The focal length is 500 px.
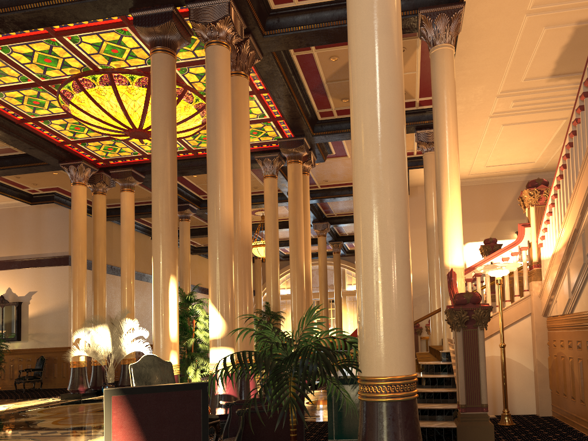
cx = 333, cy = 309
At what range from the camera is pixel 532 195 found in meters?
6.93

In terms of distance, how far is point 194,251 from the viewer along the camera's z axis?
83.3 feet

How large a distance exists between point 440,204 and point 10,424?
7718 mm

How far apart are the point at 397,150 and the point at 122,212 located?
1190cm

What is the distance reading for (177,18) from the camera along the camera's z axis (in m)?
7.07

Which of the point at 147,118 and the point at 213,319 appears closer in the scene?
the point at 213,319

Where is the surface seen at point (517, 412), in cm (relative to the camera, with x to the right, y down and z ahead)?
(259, 144, 699)

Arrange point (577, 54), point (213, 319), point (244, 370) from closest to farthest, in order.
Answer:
1. point (244, 370)
2. point (213, 319)
3. point (577, 54)

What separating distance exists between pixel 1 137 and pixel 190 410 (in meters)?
10.9

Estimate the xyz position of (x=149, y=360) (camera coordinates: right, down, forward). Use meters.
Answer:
(-1.96, 0.55, 5.34)

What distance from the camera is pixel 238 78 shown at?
776 centimetres

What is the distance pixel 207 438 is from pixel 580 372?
418 cm

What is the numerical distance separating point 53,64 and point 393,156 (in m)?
8.47

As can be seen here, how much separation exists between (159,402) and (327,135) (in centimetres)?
960

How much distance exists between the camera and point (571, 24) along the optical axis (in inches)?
333

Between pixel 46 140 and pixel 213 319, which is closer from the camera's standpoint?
pixel 213 319

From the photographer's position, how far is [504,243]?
645 inches

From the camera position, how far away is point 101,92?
30.1 feet

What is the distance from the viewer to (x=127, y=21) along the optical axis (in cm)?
763

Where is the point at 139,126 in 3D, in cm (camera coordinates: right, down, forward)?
(-393, -368, 1001)

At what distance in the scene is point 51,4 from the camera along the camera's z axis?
6.85 meters

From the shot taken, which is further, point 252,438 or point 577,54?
point 577,54

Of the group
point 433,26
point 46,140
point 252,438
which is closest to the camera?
point 252,438
